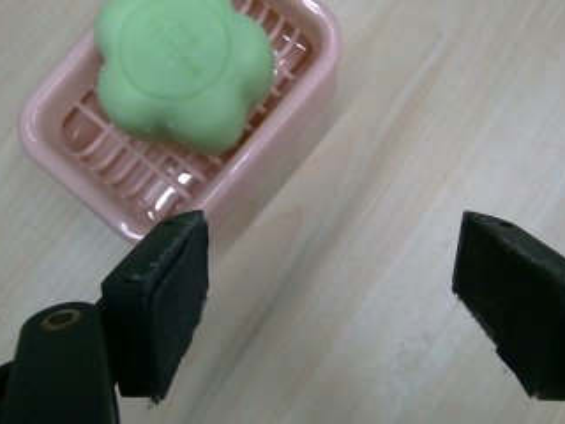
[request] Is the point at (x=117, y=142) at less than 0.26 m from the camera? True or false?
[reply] true
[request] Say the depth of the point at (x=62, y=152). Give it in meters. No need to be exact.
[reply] 0.15 m
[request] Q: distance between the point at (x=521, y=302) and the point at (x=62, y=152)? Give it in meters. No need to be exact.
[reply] 0.16 m
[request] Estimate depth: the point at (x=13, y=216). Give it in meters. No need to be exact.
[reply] 0.18 m
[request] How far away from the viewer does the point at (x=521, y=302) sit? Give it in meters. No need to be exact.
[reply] 0.07 m
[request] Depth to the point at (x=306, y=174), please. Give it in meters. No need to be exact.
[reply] 0.18 m
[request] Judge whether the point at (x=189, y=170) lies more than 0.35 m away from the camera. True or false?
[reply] false
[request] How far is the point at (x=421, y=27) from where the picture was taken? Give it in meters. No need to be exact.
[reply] 0.19 m
